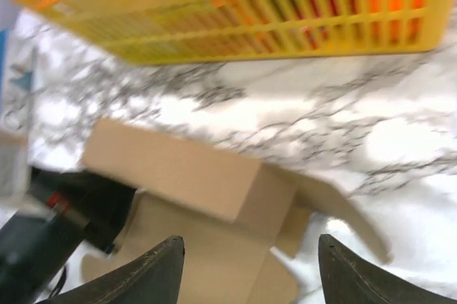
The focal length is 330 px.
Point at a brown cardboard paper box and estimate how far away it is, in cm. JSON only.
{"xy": [233, 206], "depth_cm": 22.5}
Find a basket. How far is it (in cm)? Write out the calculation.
Pixel: (148, 32)
Edge pixels: (73, 32), (443, 32)
Span in pixels = 443 - 73 = 370 px
Real span ≈ 36.2 cm
Depth = focal length · real span / span in pixels = 330 · 36.2 / 370 = 32.3 cm
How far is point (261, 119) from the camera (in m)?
0.344
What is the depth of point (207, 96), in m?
0.380
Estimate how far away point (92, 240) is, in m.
0.299
